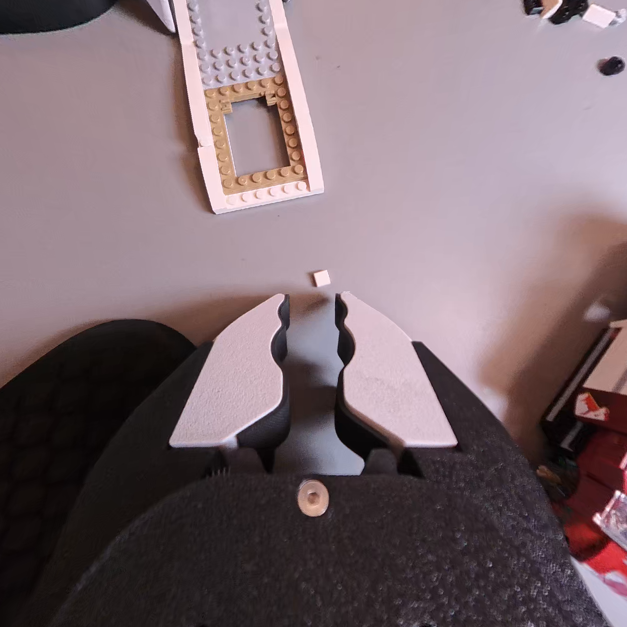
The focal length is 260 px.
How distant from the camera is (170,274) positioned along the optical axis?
0.496 feet

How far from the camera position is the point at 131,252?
152 mm

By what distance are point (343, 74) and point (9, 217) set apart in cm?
21.5

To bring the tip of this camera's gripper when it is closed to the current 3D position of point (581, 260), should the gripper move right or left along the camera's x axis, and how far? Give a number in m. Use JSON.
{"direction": "right", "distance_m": 0.158}

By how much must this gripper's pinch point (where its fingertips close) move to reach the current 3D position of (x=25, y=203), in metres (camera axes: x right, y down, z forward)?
(-0.167, -0.056, 0.009)

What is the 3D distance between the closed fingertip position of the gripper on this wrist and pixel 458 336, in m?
0.086

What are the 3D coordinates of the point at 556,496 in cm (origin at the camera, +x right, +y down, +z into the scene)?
(11.8, 8.9, 12.7)

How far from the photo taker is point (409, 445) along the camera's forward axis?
0.062 metres

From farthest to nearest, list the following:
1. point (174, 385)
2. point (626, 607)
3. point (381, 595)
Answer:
point (626, 607) → point (174, 385) → point (381, 595)

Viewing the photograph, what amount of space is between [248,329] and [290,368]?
0.180 ft

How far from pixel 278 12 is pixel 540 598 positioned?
26.0cm

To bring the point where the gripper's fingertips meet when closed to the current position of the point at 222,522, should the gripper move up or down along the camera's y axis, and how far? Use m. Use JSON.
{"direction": "down", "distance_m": 0.045}

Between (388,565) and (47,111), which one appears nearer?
(388,565)

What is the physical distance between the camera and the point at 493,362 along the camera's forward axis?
0.490 ft

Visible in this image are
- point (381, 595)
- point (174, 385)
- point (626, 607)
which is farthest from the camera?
point (626, 607)

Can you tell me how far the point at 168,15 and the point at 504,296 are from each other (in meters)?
0.254

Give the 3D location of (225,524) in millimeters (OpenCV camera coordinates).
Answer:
(-15, 37, 46)

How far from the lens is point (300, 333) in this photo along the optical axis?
15.0cm

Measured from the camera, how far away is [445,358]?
0.149 m

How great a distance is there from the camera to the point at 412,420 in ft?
0.222

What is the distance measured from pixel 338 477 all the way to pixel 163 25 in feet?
0.845

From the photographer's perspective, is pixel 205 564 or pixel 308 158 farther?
pixel 308 158

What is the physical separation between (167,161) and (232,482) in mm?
177

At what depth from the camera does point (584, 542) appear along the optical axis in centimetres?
10.9

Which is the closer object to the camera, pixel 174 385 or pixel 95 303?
pixel 174 385

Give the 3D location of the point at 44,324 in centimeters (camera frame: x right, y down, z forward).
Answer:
(-15.1, 0.6, 14.8)

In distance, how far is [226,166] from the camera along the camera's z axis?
15.0 centimetres
